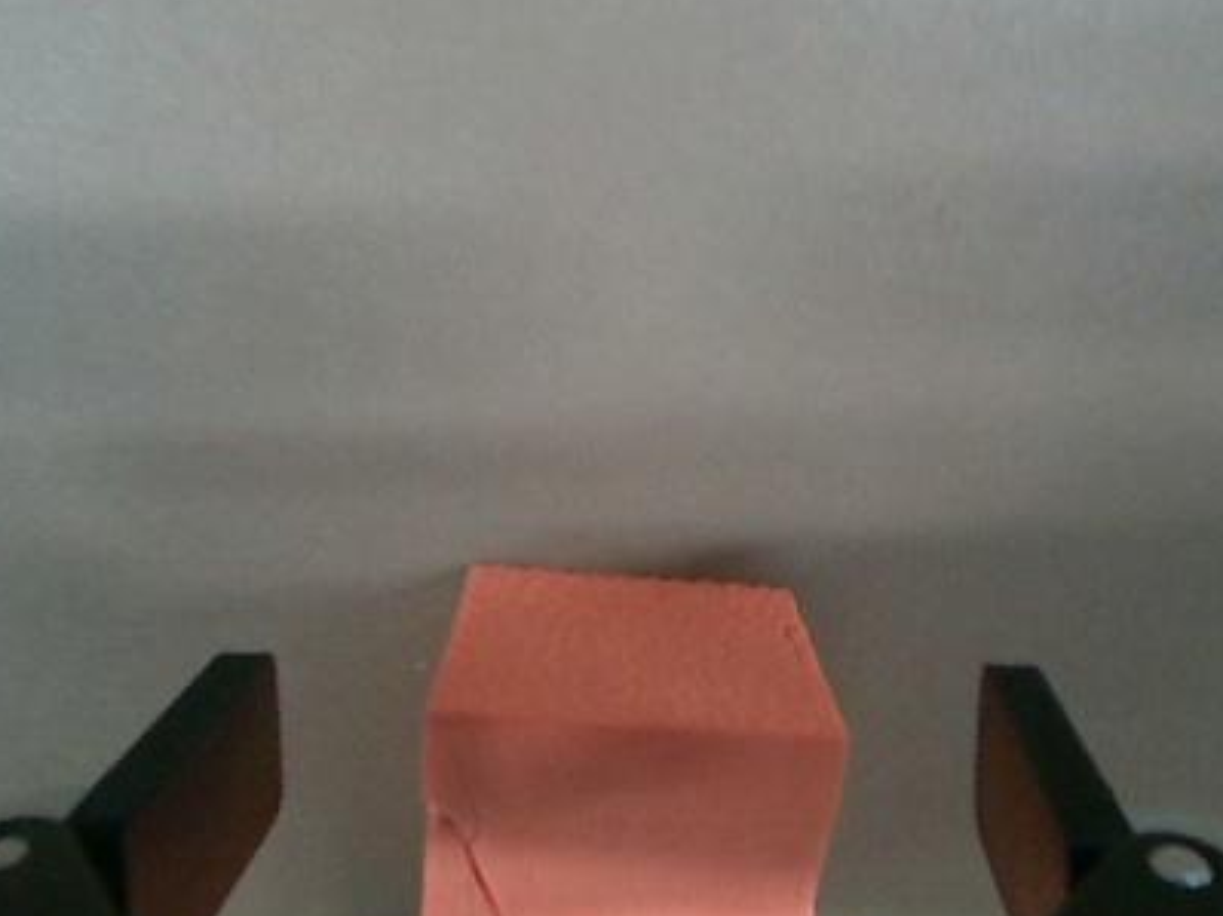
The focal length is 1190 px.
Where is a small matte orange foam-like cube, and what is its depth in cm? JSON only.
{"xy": [629, 791], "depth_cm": 15.6}
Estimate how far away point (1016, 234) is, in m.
0.210
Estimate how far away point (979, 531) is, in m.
0.215
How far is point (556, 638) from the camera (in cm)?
18.1
